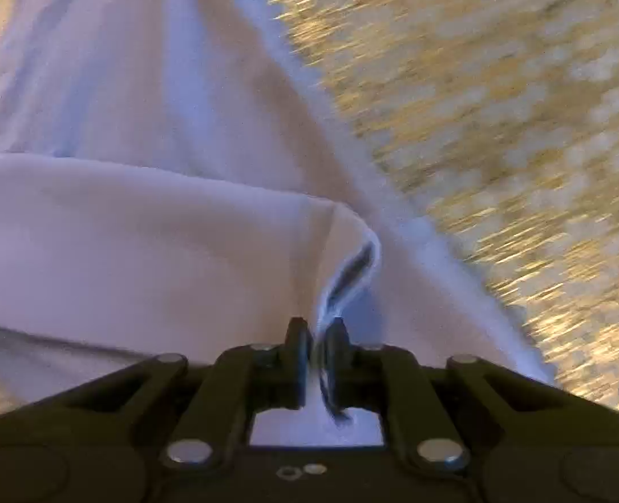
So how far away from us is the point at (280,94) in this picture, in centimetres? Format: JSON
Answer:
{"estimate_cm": 18.4}
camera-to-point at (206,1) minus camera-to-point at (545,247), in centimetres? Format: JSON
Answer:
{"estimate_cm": 2.7}
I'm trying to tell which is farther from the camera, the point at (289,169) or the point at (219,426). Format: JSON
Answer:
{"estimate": "point at (289,169)"}
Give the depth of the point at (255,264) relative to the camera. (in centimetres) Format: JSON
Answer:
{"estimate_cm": 16.2}
